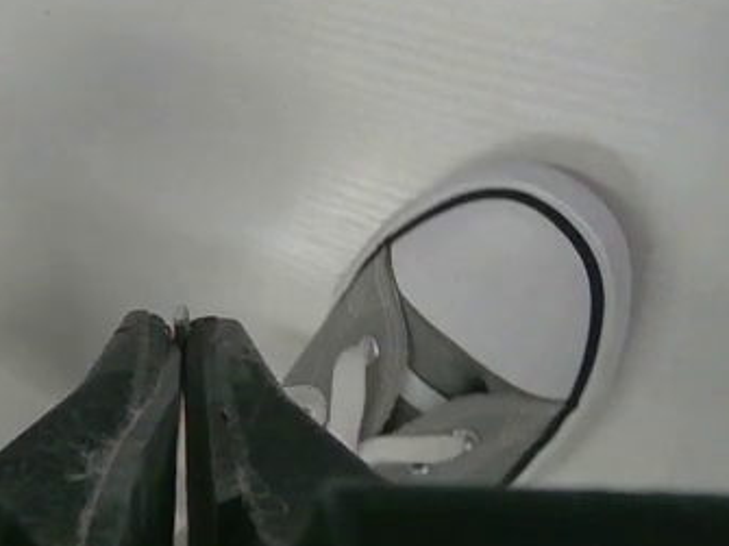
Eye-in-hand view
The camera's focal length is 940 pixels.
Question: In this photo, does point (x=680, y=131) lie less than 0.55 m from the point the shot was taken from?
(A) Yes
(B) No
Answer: (A)

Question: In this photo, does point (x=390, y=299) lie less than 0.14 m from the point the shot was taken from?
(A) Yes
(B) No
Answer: (B)

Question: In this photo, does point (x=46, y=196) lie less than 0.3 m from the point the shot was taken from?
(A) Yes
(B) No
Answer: (B)

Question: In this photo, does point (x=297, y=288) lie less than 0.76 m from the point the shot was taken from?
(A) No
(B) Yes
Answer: (B)

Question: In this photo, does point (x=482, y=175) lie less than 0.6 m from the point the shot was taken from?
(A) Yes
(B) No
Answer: (A)

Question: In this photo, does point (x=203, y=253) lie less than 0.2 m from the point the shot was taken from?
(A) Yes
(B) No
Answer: (B)

